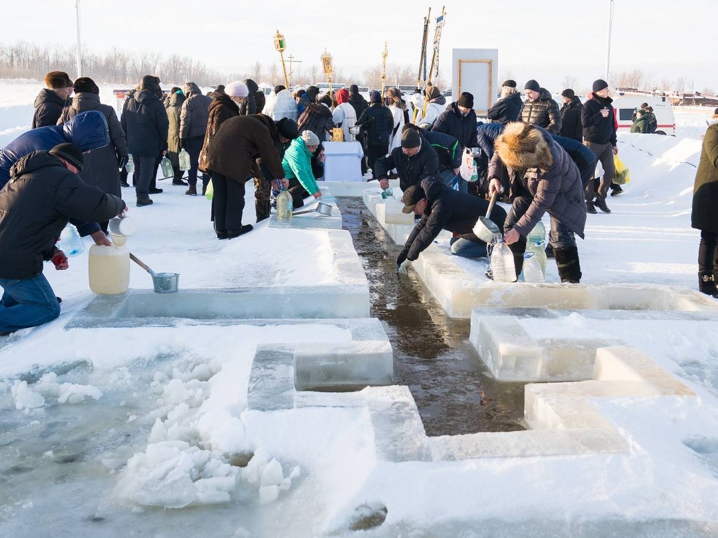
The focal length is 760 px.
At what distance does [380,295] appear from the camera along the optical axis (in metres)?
6.33

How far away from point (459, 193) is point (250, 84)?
7058 mm

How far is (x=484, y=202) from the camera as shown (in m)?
6.62

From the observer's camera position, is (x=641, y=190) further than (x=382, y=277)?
Yes

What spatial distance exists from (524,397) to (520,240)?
2506 mm

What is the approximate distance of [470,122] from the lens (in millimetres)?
9806

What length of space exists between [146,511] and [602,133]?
8973 millimetres

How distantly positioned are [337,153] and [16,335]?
9297mm

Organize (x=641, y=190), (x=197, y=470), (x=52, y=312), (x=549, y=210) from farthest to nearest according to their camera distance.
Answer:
(x=641, y=190) → (x=549, y=210) → (x=52, y=312) → (x=197, y=470)

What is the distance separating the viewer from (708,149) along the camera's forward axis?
606cm

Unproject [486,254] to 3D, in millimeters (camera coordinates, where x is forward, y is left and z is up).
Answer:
(7002, -1180, 130)

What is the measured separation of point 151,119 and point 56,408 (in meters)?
7.48

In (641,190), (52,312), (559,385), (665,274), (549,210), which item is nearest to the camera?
(559,385)

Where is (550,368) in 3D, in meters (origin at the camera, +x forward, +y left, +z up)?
(4.39, -1.12, -0.58)

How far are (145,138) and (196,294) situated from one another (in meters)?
6.01

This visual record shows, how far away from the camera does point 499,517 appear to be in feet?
8.74

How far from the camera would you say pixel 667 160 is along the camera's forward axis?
14227mm

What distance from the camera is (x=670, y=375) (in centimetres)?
383

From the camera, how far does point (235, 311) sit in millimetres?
5331

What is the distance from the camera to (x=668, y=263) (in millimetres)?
7459

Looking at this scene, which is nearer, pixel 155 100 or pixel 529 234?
pixel 529 234

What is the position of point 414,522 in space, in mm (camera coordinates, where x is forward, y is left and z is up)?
(2631, -195, -881)
